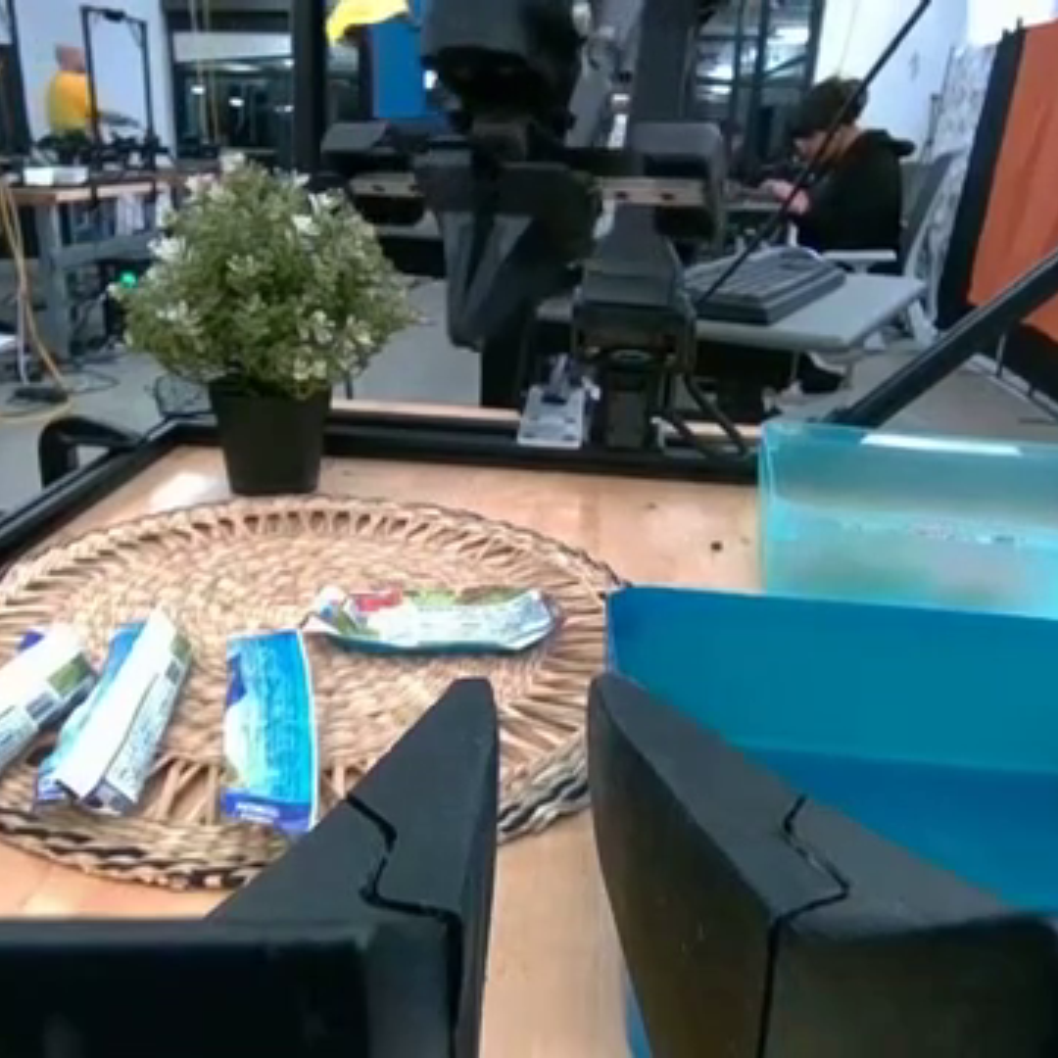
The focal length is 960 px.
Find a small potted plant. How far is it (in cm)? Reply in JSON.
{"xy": [265, 307], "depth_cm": 59.0}
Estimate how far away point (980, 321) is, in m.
0.67
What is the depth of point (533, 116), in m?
0.40
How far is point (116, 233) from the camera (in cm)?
467.6
